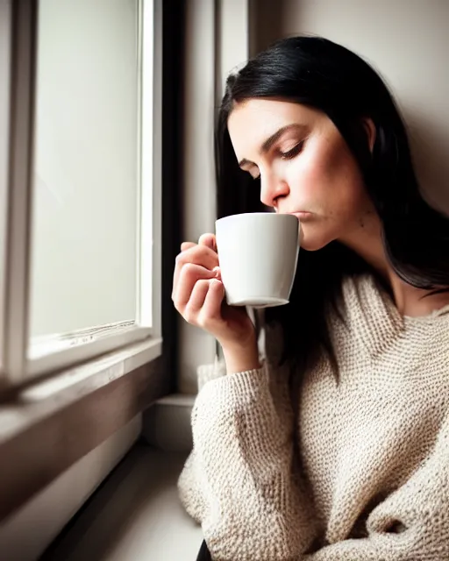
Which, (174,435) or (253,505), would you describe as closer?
(253,505)

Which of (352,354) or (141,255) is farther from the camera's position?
(141,255)

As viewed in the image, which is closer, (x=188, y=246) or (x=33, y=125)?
(x=33, y=125)

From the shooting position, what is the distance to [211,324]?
0.60m

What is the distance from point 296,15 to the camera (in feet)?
2.84

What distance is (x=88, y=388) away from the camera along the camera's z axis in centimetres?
50

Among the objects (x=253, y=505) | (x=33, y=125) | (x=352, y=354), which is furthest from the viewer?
(x=352, y=354)

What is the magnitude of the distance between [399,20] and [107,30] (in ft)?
1.71

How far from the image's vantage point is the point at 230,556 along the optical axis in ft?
1.73

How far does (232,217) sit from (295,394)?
1.19 ft

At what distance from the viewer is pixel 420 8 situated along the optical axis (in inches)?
32.3

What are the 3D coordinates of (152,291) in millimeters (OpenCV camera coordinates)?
(-127, 19, 798)

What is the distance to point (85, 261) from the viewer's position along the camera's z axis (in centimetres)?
62

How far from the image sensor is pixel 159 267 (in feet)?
2.64

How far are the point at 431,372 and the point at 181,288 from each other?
35 cm

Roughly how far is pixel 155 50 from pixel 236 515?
2.38 ft

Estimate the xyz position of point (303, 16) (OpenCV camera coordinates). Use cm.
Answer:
(15, -50, 86)

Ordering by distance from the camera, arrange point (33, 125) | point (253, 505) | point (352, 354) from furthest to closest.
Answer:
1. point (352, 354)
2. point (253, 505)
3. point (33, 125)

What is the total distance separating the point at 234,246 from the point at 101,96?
1.18 ft

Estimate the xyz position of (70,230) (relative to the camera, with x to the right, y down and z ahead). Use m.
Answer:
(-0.19, -0.06, 0.57)

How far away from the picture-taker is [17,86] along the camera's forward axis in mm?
381

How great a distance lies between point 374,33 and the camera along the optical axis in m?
0.83

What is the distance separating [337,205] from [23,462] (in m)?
0.48
